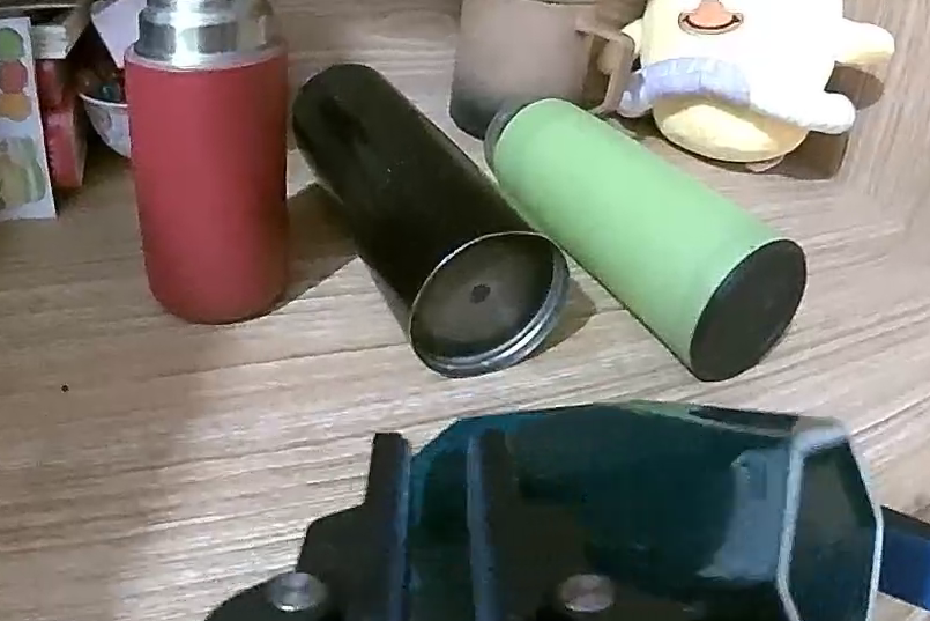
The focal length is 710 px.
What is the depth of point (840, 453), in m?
0.101
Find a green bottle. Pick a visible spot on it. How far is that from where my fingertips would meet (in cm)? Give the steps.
Where the fingertips would meet: at (437, 467), depth ≈ 13.1 cm
Green bottle: at (691, 261), depth ≈ 24.8 cm
Ahead = object depth - fingertip depth = 24.8 - 13.1 = 11.7 cm
Right of the fingertips ≈ 9.3 cm
Down from the fingertips ≈ -4.3 cm
Distance = √(ahead² + right² + down²) = √(11.7² + 9.3² + (-4.3)²) = 15.6 cm
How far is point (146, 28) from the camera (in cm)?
21.5
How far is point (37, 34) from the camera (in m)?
0.276
